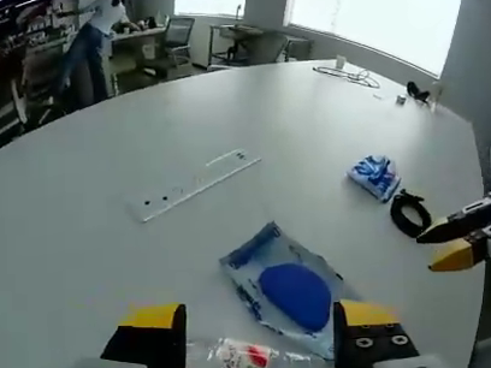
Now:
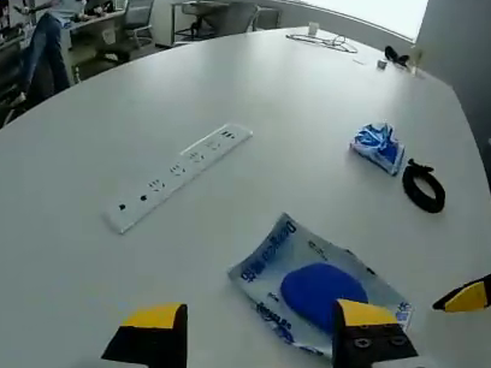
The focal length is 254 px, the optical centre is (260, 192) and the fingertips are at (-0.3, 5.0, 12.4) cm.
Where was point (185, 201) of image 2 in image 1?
[199, 205]
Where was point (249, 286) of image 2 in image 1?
[234, 272]
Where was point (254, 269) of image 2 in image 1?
[240, 260]
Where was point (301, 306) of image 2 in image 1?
[273, 293]
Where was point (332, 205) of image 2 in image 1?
[321, 222]
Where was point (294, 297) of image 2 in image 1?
[268, 286]
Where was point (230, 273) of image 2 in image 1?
[221, 260]
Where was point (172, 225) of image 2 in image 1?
[184, 221]
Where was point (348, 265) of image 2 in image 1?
[319, 268]
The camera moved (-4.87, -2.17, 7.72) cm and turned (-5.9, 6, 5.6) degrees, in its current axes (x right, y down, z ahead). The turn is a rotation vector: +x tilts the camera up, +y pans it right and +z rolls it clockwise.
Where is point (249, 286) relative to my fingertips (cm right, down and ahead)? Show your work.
In image 1: (234, 272)
Lens distortion: small
Corrected for the turn = (234, 272) rotated by (5.9, -6, -5.6) degrees = (214, 248)
Parallax in y = 248 - 286 = -38 px
Pixels from centre = 248 - 192 = 56 px
Depth = (focal length * move down - pixels from centre * move ahead) / parallax = (254 * (-2.17) - 56 * 7.72) / (-38) = (-551.18 - 432.32) / (-38) = -983.5 / (-38) = 25.9 cm
Right of the camera ~ -1.1 cm
Down from the camera ~ 10.1 cm
From the fingertips = (right, down, depth) - fingertips = (-1.1, 10.1, 25.9) - (-0.3, 5.0, 12.4) = (-0.8, 5.1, 13.5) cm
Between the fingers? no
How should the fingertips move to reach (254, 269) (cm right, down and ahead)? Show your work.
In image 1: (240, 260)
Lens distortion: small
Corrected for the turn = (240, 260) rotated by (5.9, -6, -5.6) degrees = (219, 236)
Parallax in x = 219 - 254 = -35 px
Pixels from centre = 219 - 260 = -41 px
Depth = (focal length * move right - pixels from centre * move ahead) / parallax = (254 * (-4.87) - (-41) * 7.72) / (-35) = (-1236.98 - (-316.52)) / (-35) = -920.46 / (-35) = 26.3 cm
Right of the camera ~ -0.6 cm
Down from the camera ~ 8.2 cm
From the fingertips = (right, down, depth) - fingertips = (-0.6, 8.2, 26.3) - (-0.3, 5.0, 12.4) = (-0.3, 3.2, 13.9) cm
Between the fingers? no
